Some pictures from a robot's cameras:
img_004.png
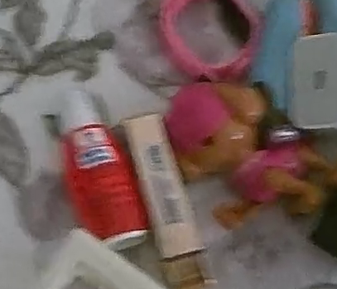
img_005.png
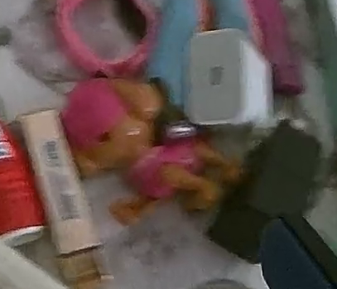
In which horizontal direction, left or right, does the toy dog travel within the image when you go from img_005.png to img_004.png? right
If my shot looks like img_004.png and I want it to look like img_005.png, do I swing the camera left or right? right
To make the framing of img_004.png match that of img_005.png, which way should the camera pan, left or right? right
